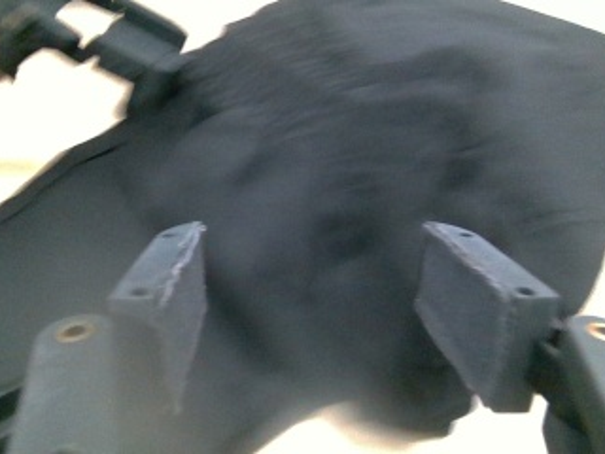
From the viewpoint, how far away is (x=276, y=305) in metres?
0.189

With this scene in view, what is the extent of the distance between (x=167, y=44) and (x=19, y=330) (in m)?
0.165

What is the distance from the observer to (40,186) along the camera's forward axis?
0.771 ft

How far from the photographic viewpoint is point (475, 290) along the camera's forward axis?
0.080m

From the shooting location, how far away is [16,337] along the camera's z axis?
18.5 cm

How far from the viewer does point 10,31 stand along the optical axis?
147 mm

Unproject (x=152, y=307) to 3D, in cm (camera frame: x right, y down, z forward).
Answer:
(-2.4, 1.3, 6.4)

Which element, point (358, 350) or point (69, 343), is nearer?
point (69, 343)

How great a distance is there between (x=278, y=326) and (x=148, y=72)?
0.433 feet

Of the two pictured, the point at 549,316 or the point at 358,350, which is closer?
the point at 549,316

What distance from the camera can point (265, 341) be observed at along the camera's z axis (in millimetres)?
188

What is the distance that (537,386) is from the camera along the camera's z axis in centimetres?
7.0

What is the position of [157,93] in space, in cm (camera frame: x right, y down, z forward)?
(-7.0, -6.4, 19.3)

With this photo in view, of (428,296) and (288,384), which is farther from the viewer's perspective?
(288,384)

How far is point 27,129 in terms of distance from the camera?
10.64 inches

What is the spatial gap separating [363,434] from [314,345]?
4.0 cm

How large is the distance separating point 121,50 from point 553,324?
0.189m
